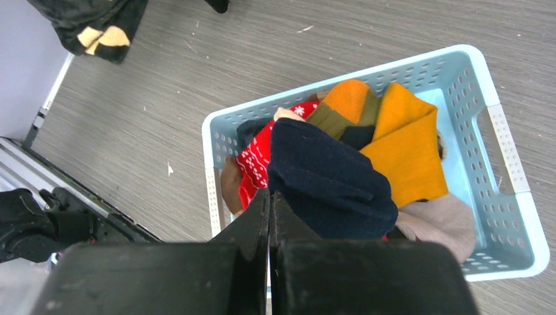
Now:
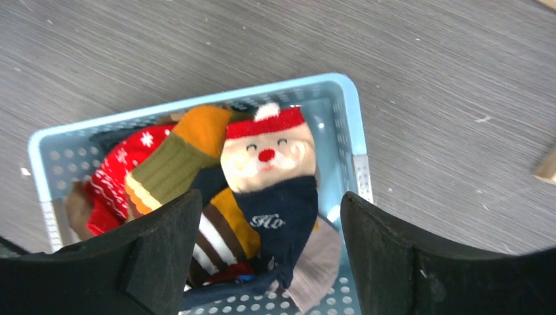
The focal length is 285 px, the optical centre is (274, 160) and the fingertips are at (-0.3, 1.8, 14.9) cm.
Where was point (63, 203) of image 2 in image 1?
[219, 174]
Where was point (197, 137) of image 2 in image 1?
[342, 105]
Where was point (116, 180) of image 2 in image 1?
[260, 155]
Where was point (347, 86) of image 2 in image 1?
[473, 53]
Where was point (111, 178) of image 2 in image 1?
[256, 155]
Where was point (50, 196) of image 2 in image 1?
[213, 164]
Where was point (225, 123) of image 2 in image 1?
[365, 93]
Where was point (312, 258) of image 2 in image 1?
[446, 224]
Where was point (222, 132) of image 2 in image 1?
[362, 100]
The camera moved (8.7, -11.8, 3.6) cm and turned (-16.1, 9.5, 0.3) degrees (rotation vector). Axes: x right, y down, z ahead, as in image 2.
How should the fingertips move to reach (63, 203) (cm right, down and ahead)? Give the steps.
Match in image 1: (219, 174)
Lens distortion: small
Corrected for the turn = (219, 174) rotated by (16.1, -9.5, -0.3) degrees = (165, 92)
Shift in y = 92 - 203 = -111 px
Pixels from centre = 92 - 160 = -68 px
Depth = (focal length × move down - pixels from centre × move ahead) / shift = (285 × (-11.8) - (-68) × 3.6) / (-111) = (-3363 - (-244.8)) / (-111) = -3118.2 / (-111) = 28.1 cm
Right of the camera ≈ -21.2 cm
Down from the camera ≈ 4.2 cm
Offset = (right, down, depth) - fingertips = (-21.2, 4.2, 28.1) - (-0.3, 1.8, 14.9) = (-20.9, 2.4, 13.2) cm
Is that point where the fingertips would close? no
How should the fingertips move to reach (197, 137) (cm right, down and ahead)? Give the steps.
Match in image 1: (342, 105)
Lens distortion: small
Corrected for the turn = (342, 105) rotated by (16.1, -9.5, -0.3) degrees = (297, 17)
Shift in y = 17 - 137 = -120 px
Pixels from centre = 17 - 160 = -143 px
Depth = (focal length × move down - pixels from centre × move ahead) / shift = (285 × (-11.8) - (-143) × 3.6) / (-120) = (-3363 - (-514.8)) / (-120) = -2848.2 / (-120) = 23.7 cm
Right of the camera = (x - centre x) × depth / focal length = (197 - 274) × 23.7 / 285 = -6.4 cm
Down from the camera = (y - centre y) × depth / focal length = (137 - 160) × 23.7 / 285 = -1.9 cm
Offset = (right, down, depth) - fingertips = (-6.4, -1.9, 23.7) - (-0.3, 1.8, 14.9) = (-6.1, -3.7, 8.8) cm
Is that point where the fingertips would close? no
